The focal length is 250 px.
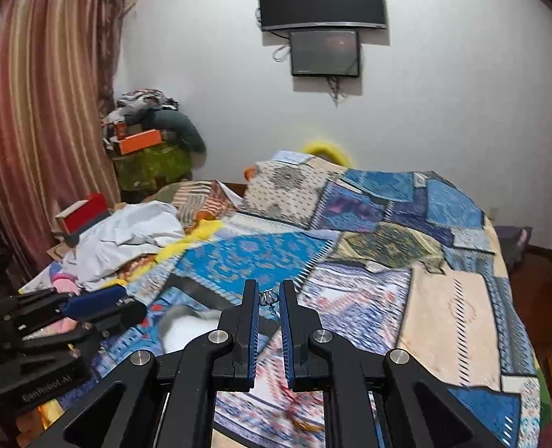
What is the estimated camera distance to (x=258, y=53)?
4.293 ft

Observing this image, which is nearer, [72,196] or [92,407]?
[92,407]

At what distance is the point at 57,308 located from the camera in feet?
0.421

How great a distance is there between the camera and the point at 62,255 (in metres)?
0.883

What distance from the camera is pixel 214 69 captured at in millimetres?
1446

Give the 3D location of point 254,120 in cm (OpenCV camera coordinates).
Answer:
(-14.0, -68.5, 155.8)

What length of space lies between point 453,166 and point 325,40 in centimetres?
105.7

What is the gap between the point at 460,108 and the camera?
3.410 ft

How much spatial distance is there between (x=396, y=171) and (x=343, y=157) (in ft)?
1.132

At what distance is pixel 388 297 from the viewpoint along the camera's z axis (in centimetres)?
30.1

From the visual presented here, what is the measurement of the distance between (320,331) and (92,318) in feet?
0.460

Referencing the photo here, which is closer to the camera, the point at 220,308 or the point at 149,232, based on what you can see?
the point at 220,308

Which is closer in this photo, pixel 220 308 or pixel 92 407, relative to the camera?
pixel 92 407

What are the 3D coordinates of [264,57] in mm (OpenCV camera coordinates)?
(-61, -1046, 1314)

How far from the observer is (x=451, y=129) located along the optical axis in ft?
3.702

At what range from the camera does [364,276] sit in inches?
14.97

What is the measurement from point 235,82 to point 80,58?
1.287 metres

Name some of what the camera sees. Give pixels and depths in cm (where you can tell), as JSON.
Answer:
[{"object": "red box", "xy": [83, 211], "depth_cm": 96.5}, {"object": "orange box", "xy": [138, 139], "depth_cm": 134.4}, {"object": "curtain", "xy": [21, 101]}]
